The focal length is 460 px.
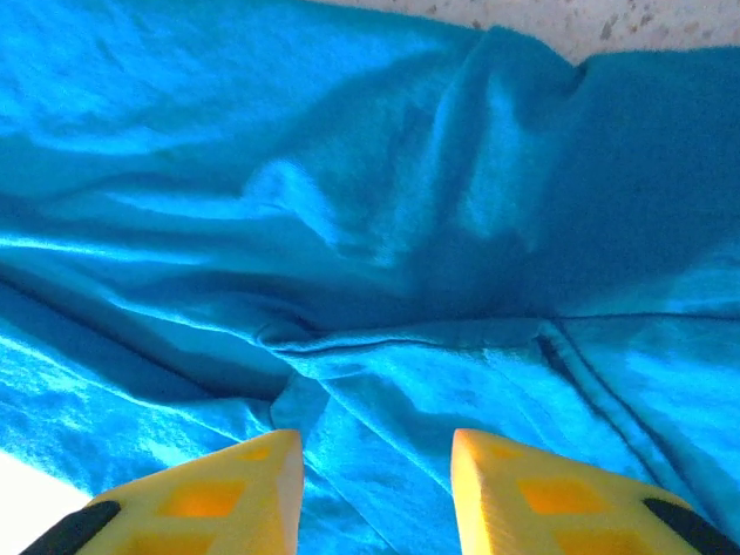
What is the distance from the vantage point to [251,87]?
14.6 cm

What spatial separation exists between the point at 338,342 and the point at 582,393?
72 millimetres

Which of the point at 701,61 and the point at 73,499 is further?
the point at 73,499

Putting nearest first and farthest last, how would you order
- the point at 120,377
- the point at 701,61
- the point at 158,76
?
the point at 701,61 < the point at 158,76 < the point at 120,377

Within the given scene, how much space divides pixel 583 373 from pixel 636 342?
0.054ft

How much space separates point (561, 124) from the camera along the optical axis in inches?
4.93

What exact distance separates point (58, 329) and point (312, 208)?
126mm

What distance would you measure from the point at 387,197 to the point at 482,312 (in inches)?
1.76

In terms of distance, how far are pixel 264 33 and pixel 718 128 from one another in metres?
0.129

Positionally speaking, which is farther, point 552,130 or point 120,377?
point 120,377

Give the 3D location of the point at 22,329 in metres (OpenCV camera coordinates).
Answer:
(-0.141, 0.021, 0.184)

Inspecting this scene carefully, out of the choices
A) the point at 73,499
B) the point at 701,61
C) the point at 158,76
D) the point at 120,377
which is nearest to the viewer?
the point at 701,61

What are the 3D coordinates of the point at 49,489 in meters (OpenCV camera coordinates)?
(-0.170, 0.113, 0.239)

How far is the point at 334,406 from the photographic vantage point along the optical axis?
0.525ft

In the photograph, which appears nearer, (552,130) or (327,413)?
(552,130)

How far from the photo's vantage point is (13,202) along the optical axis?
0.597 ft

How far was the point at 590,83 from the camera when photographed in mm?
123

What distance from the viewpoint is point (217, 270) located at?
16.3 centimetres

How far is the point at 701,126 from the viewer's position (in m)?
0.118

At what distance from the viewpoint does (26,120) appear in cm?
17.5

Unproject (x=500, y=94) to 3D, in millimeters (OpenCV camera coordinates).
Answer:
(35, -50, 125)

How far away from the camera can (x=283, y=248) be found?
0.504ft
